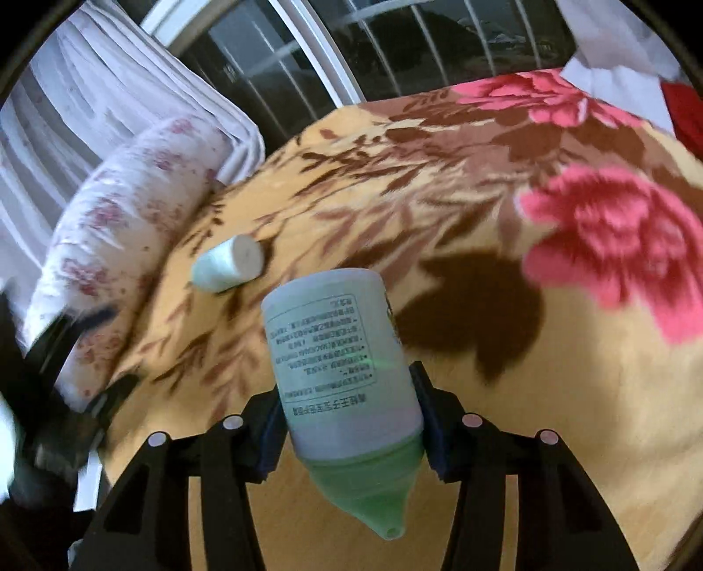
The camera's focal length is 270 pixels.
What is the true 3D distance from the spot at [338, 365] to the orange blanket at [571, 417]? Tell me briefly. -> About 11.7 centimeters apart.
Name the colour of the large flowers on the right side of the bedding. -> Pink
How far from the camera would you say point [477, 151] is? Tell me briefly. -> 23.0 centimeters from the camera.
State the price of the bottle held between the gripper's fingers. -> Can't tell from the photo
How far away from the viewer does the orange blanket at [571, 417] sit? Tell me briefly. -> The orange blanket at [571, 417] sits about 9.1 centimeters away.
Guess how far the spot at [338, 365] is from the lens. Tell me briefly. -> It's about 8.1 centimeters away.
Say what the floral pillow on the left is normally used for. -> It is normally used to rest the head on while lying down.
